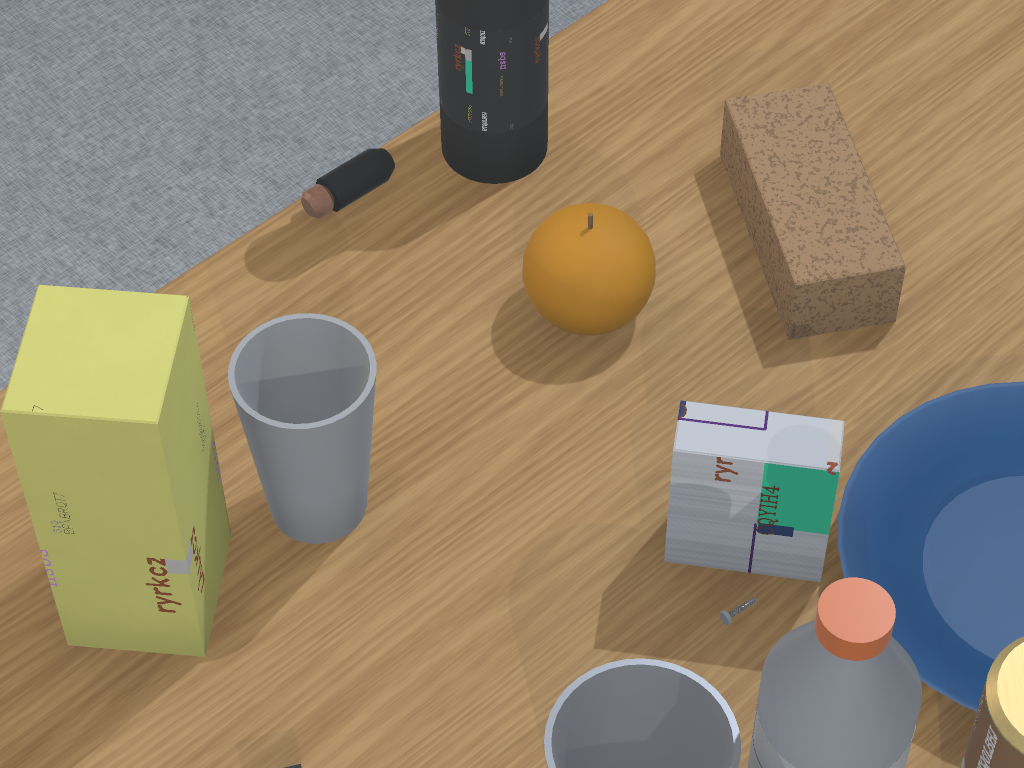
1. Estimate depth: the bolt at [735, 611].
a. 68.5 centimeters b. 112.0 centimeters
b
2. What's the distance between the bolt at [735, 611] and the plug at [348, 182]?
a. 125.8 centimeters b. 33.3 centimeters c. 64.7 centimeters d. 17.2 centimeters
b
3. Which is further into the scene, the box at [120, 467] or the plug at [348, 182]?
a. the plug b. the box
a
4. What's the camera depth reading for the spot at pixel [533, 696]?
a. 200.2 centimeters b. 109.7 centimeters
b
